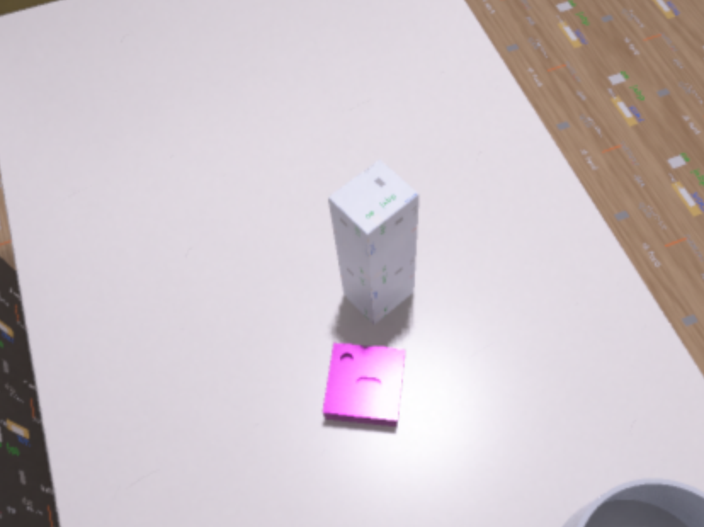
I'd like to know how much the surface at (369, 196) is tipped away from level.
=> 0°
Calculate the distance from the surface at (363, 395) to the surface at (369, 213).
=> 0.175 metres
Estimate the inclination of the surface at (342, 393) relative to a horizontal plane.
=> 0°
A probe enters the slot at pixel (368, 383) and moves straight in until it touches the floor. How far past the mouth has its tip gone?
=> 0.005 metres
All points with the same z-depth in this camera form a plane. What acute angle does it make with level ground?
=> 29°
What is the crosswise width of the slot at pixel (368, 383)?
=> 0.013 metres
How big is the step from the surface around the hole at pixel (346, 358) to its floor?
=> 0.008 metres
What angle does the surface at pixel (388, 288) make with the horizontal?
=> 90°
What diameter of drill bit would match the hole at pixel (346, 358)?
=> 0.013 metres
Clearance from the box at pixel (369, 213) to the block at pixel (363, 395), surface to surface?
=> 0.031 metres
